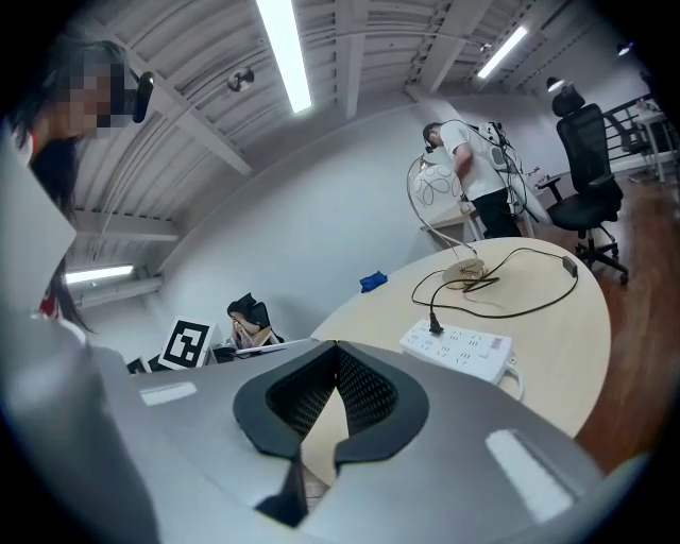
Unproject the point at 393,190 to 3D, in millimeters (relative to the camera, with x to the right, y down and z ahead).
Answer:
(651, -960, 1845)

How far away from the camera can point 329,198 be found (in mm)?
1859

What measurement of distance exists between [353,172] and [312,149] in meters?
0.640

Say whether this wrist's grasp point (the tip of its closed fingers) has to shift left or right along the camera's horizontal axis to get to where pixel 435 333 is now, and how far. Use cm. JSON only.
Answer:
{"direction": "right", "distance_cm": 19.9}

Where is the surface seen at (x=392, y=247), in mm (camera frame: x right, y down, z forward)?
(619, -248, 1889)

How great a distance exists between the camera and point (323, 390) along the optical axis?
8.8cm

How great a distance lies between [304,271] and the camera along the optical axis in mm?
1903

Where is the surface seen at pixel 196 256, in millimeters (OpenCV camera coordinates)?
(-2122, -158, 1867)

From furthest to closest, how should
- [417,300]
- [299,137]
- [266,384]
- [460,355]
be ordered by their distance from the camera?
[299,137] → [417,300] → [460,355] → [266,384]

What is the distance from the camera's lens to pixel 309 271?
1.904m

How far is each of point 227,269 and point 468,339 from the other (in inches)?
94.58

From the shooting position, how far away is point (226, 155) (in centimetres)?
138.8

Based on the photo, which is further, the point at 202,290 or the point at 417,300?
the point at 202,290

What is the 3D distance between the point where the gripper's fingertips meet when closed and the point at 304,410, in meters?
0.047

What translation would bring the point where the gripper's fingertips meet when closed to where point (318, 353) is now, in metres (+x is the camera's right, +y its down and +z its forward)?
(-0.007, -0.002, -0.019)

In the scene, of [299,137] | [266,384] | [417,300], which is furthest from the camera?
[299,137]

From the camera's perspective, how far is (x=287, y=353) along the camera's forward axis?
0.281 ft

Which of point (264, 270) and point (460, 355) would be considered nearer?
point (460, 355)

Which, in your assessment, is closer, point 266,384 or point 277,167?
point 266,384

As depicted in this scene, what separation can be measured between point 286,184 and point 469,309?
2.164m

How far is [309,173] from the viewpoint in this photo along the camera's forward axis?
184.1 centimetres

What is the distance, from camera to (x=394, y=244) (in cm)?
188.7

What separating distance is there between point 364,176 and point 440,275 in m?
1.745

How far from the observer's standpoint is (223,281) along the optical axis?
1886 mm

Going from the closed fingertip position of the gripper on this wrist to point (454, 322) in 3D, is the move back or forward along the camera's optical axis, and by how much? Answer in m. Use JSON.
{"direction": "forward", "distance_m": 0.204}

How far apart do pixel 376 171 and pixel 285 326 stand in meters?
2.301

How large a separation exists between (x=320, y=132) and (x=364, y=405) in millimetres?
2591
